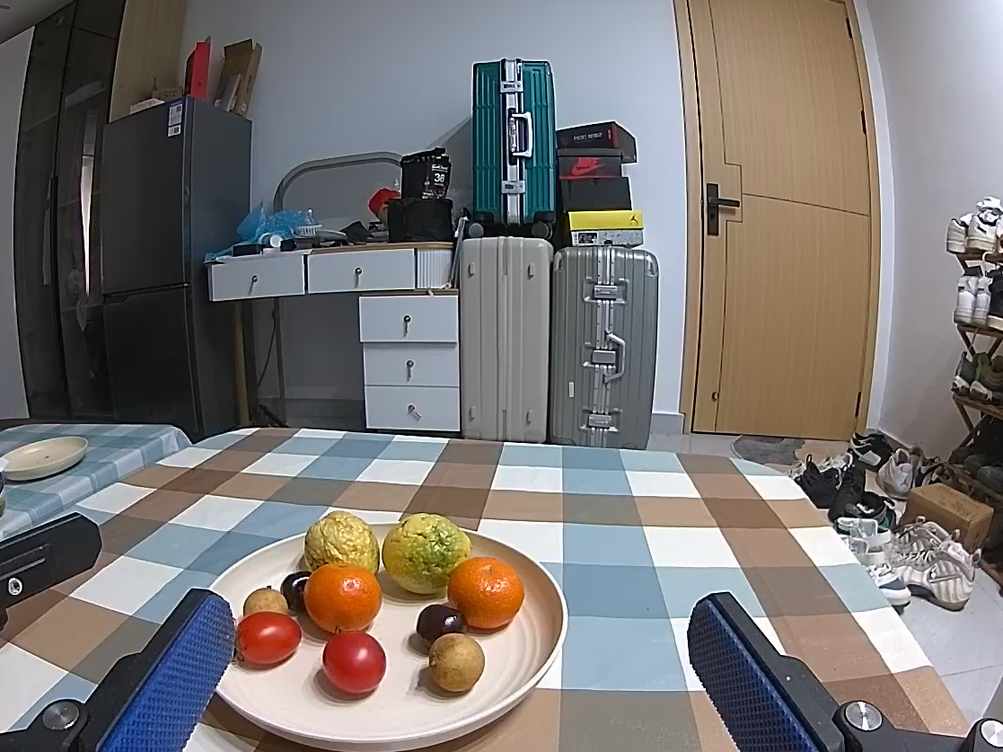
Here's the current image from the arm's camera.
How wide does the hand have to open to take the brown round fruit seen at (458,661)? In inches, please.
About 1 in

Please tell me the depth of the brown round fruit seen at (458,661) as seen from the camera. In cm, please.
About 24 cm

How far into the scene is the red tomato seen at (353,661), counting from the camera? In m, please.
About 0.23 m

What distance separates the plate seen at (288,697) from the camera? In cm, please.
About 24 cm

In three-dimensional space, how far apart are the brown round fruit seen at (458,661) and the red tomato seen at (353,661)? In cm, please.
About 5 cm

